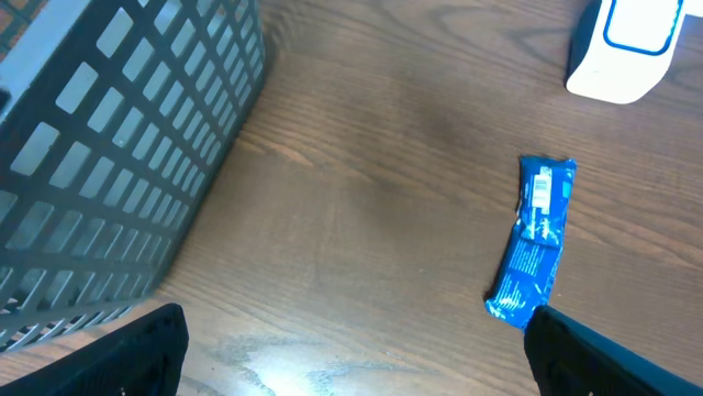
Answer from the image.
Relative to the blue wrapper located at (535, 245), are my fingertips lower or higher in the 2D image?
Lower.

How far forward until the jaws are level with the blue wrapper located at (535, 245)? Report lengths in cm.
24.4 cm.

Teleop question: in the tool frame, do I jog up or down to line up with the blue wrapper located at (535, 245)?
Down.

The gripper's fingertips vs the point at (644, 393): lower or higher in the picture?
Higher.

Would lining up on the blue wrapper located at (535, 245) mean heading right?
Yes.

